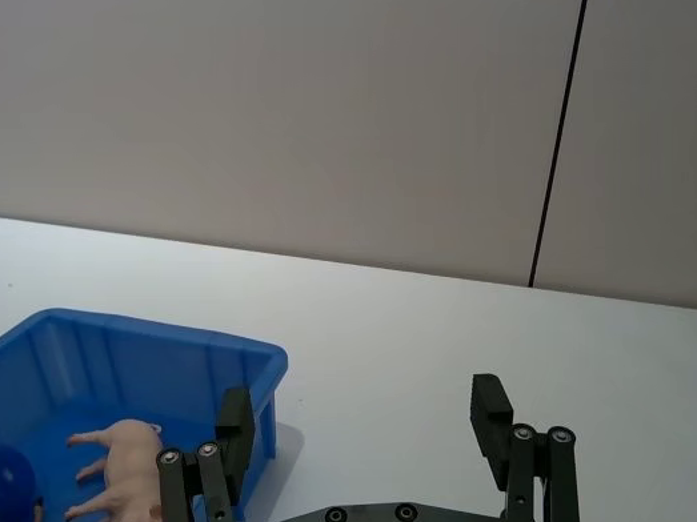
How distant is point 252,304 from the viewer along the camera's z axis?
0.49m

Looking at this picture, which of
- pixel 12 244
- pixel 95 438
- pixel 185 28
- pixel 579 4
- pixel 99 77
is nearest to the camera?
pixel 95 438

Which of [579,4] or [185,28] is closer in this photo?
[579,4]

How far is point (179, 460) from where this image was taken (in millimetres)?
145

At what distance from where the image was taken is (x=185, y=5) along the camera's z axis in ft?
1.60

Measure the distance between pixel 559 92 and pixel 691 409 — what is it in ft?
0.90

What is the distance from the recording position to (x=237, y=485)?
0.481ft

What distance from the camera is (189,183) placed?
575mm

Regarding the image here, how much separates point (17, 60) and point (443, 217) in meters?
0.48

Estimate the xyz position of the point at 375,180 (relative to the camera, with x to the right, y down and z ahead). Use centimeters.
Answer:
(2.7, -8.1, 52.8)

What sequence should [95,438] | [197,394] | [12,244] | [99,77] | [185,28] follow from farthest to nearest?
[12,244], [99,77], [185,28], [197,394], [95,438]

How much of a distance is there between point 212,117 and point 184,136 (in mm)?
41

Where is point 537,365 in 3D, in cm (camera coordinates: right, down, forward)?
(15.2, 8.4, 42.1)

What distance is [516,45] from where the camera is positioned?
17.55 inches

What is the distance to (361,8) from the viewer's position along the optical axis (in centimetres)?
46.1

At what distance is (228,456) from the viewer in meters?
0.15

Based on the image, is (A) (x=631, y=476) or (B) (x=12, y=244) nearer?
(A) (x=631, y=476)

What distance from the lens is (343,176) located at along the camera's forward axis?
1.750 ft

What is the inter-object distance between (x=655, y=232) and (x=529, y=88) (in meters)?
0.18

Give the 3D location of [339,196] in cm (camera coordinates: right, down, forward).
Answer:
(-1.0, -6.7, 54.4)

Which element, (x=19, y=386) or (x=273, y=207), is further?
(x=273, y=207)

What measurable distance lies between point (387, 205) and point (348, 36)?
6.50 inches

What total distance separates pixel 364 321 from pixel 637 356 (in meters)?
0.23
